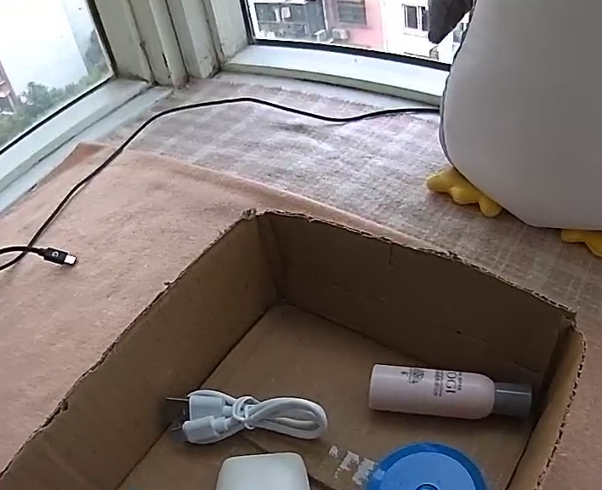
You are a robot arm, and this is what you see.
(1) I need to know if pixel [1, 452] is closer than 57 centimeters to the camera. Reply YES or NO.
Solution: YES
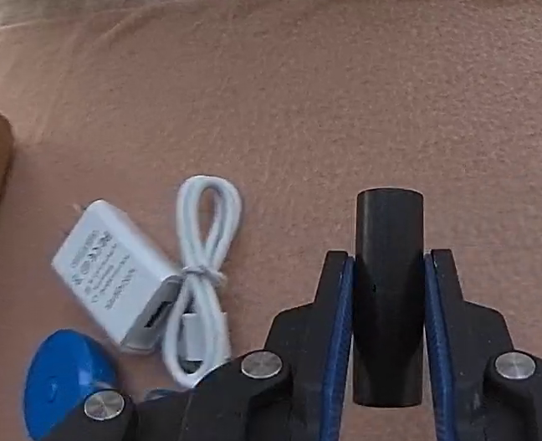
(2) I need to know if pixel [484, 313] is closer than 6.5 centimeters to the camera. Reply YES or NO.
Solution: NO
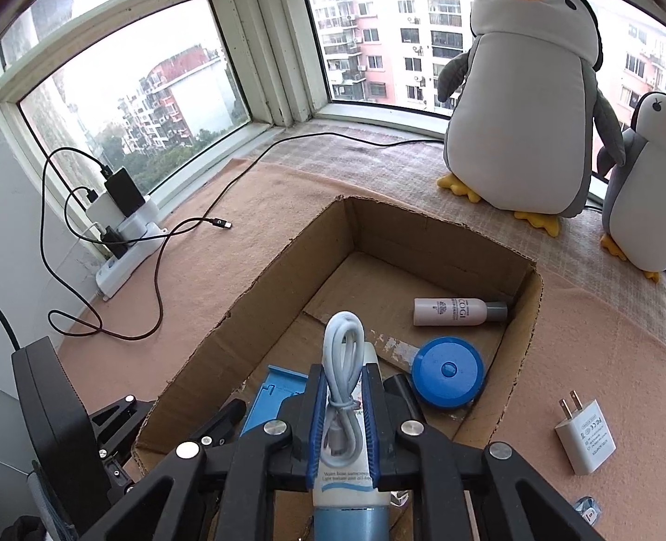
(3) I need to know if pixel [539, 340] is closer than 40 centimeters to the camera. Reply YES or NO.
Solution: YES
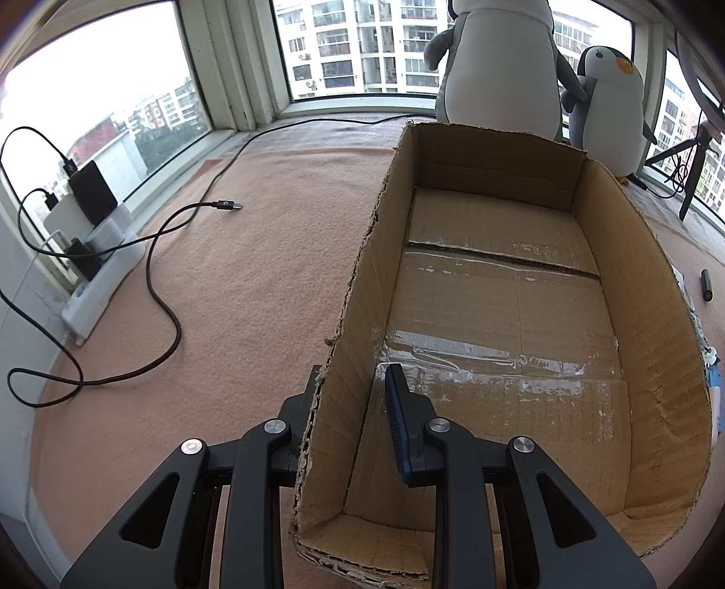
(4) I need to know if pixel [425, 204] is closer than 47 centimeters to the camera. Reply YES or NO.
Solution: YES
